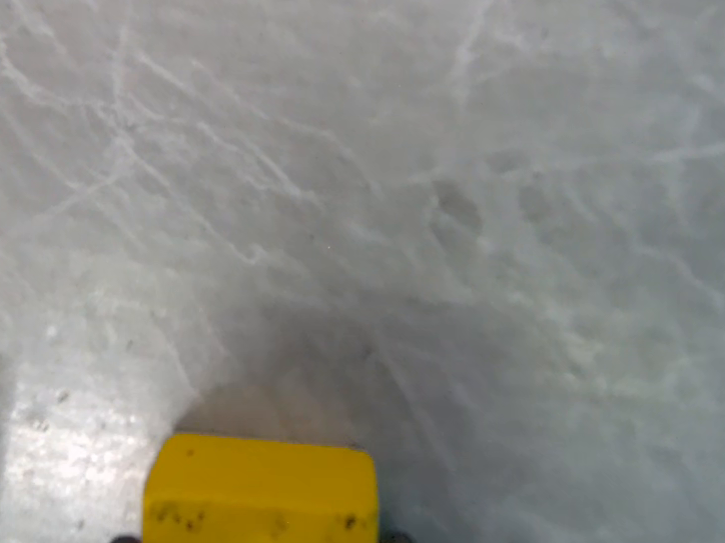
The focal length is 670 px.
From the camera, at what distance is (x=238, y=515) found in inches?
3.37

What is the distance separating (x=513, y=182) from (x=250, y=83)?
37 millimetres

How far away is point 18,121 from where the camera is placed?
0.088m

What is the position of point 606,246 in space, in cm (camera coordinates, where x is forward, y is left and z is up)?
(9.5, -3.1, 0.4)

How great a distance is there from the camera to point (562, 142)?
0.092 metres

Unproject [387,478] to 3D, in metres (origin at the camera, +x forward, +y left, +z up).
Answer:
(0.102, -0.002, -0.027)

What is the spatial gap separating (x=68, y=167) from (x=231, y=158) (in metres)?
0.024

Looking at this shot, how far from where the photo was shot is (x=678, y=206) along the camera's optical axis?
0.095m

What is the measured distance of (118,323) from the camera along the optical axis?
0.313ft

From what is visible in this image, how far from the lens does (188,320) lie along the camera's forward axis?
0.314 ft

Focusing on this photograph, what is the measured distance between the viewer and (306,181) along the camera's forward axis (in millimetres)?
92

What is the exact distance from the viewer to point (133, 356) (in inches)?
3.80

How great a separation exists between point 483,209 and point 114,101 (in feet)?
0.172

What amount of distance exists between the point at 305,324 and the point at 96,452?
0.121 feet

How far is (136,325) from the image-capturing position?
95mm

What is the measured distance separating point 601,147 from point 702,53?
0.016m

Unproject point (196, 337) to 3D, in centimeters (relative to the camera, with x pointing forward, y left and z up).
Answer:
(9.6, 2.5, -0.9)

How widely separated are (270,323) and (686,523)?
2.44 inches
